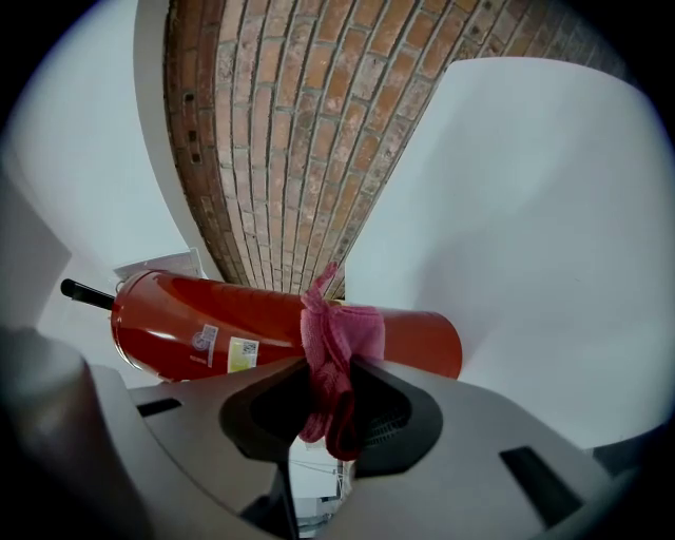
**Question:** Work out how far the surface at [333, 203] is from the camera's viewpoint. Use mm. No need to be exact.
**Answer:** 519mm.

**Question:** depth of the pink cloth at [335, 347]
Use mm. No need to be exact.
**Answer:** 91mm.

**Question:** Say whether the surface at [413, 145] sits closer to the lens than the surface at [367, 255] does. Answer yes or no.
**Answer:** Yes.

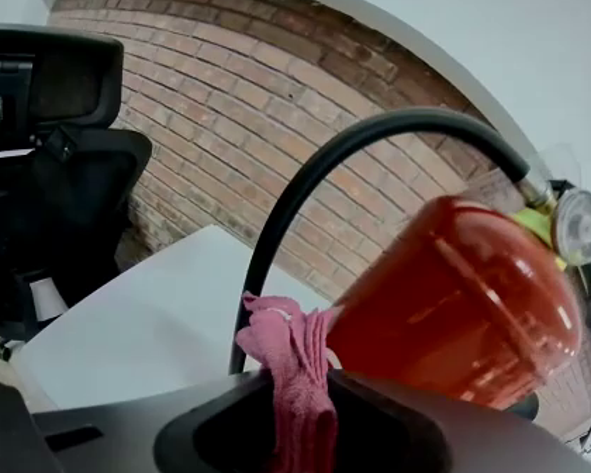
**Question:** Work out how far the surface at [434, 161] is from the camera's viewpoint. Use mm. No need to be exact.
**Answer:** 483mm.

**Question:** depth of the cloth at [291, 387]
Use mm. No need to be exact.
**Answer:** 79mm.

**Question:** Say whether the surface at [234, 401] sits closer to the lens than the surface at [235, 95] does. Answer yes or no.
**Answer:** Yes.

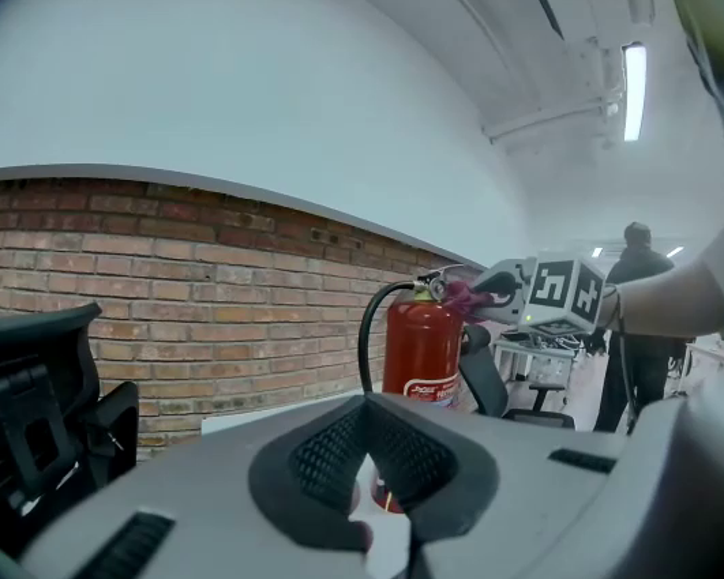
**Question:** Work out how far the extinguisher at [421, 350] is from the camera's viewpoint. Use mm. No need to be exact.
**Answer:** 289mm.

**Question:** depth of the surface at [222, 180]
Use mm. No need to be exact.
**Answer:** 426mm.

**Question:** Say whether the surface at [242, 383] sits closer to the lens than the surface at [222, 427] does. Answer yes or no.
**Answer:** No.

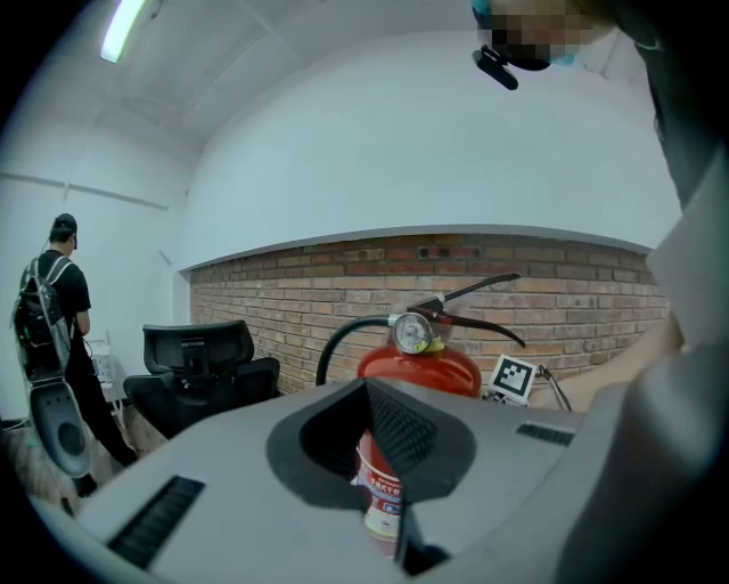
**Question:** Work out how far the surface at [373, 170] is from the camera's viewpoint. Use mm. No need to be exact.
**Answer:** 537mm.

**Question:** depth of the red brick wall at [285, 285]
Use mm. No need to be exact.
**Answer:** 868mm.

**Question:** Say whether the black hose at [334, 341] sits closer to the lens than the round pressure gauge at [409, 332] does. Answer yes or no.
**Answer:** No.

